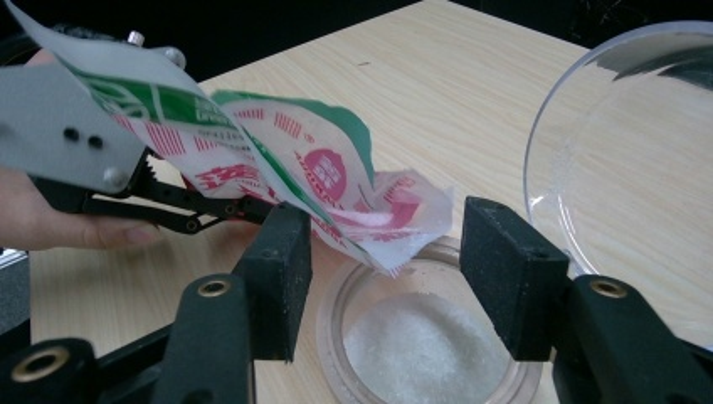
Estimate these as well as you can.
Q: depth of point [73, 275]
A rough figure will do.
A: 27 centimeters from the camera.
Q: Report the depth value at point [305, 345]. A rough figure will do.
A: It's about 22 centimeters away.
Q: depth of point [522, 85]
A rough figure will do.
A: Maybe 39 centimeters.
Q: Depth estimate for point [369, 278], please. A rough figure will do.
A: About 15 centimeters.
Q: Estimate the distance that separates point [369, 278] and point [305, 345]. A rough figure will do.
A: It comes to 10 centimeters.
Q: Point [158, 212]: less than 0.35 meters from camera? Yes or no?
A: yes
